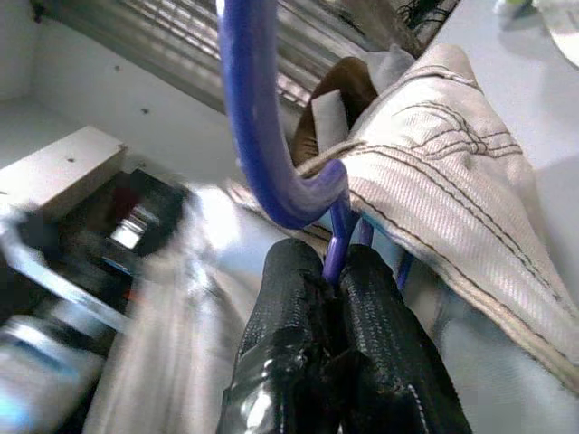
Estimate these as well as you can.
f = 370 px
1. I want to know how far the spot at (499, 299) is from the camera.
Looks like 81mm.
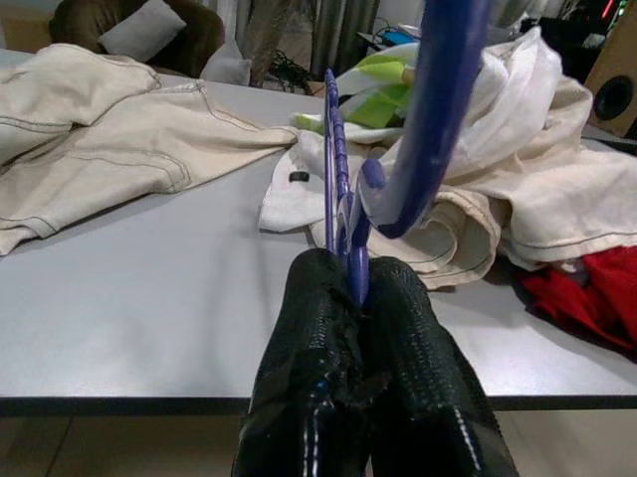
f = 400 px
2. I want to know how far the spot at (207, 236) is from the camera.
Looks like 341mm.
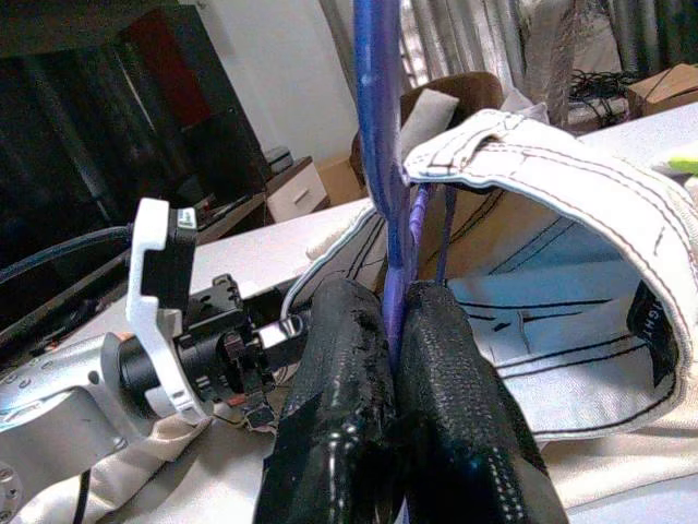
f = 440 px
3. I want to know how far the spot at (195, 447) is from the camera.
Looks like 352mm.
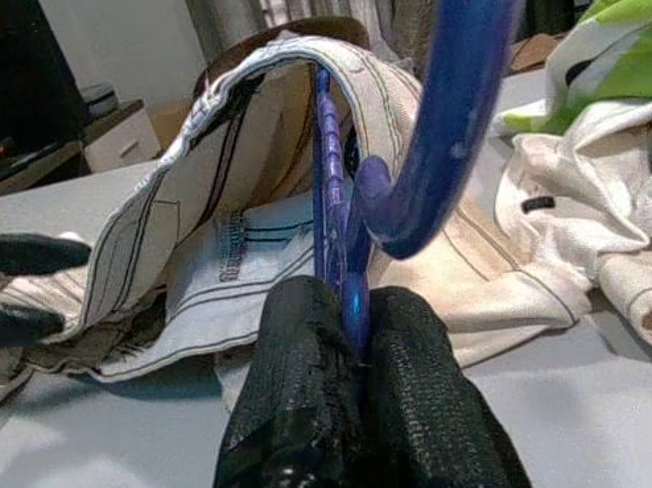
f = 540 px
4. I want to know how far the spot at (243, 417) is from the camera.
Looks like 63mm.
